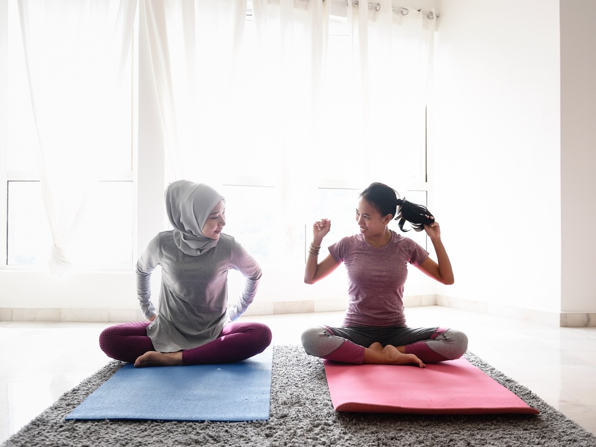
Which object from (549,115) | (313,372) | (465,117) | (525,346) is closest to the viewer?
(313,372)

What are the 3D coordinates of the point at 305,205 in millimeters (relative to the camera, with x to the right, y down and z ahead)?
(62, -151, 3733)

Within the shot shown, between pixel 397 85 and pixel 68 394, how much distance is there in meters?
3.53

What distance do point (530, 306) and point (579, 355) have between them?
1.00m

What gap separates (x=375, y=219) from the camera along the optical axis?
233 centimetres

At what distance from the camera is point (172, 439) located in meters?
1.42

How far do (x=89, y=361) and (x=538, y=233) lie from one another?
319 cm

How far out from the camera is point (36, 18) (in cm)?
341

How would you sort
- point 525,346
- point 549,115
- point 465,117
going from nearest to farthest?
point 525,346, point 549,115, point 465,117

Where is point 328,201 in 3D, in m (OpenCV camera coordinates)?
(0.29, -0.21, 4.16)

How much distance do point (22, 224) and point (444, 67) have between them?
4085 millimetres

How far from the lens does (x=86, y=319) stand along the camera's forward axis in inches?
137

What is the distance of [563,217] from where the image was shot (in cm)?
328

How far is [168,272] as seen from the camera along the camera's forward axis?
7.54 ft

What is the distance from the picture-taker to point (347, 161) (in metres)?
4.19

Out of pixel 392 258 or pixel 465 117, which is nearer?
pixel 392 258

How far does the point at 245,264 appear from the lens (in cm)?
237

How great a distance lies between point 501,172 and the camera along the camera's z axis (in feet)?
12.3

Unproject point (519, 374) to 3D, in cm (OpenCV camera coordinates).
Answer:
(106, 72, 216)

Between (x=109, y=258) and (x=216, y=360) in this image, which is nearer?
(x=216, y=360)

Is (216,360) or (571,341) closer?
(216,360)

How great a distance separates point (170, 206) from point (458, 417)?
162 cm

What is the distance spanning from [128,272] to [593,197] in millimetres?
3573
